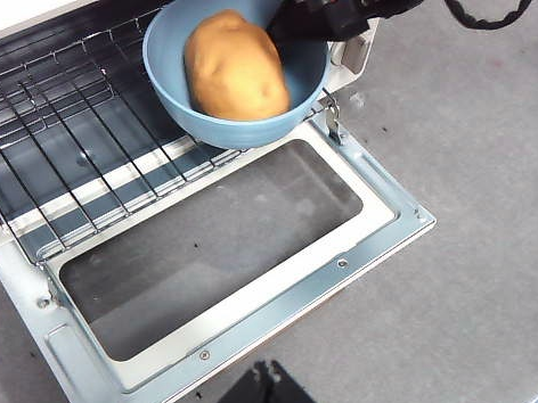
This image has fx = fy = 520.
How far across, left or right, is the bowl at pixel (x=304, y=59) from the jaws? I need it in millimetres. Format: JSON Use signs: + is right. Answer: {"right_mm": 26}
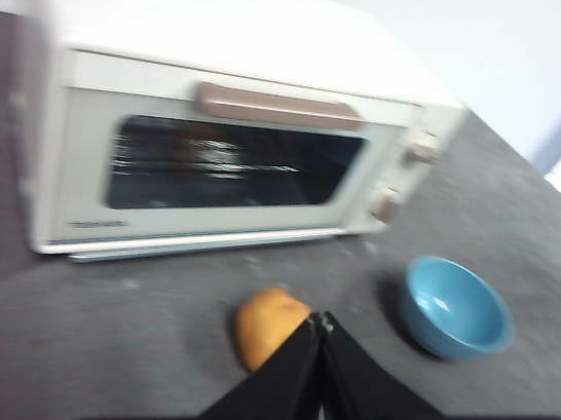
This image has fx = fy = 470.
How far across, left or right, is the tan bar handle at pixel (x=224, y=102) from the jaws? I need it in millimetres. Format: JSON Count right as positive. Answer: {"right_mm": -63}
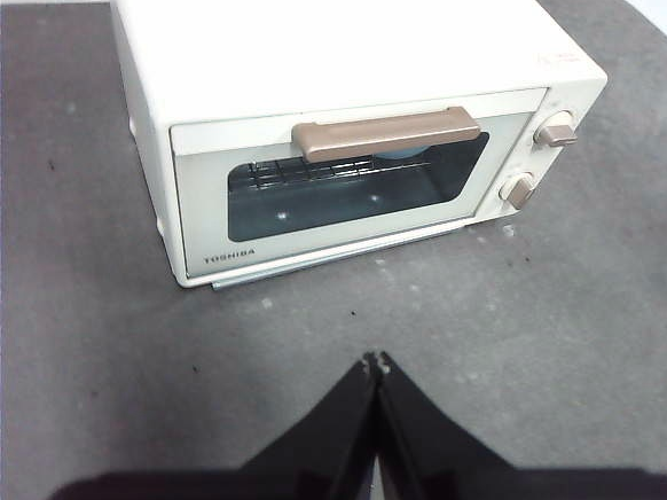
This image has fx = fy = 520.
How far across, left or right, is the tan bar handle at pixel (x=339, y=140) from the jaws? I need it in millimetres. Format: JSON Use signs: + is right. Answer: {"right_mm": -24}
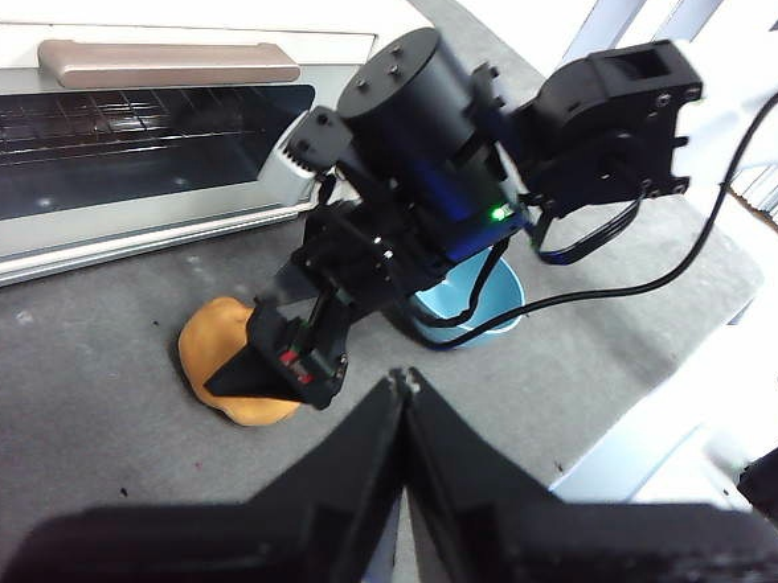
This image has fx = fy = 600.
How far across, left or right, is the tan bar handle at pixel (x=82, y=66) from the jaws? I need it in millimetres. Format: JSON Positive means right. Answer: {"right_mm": -150}
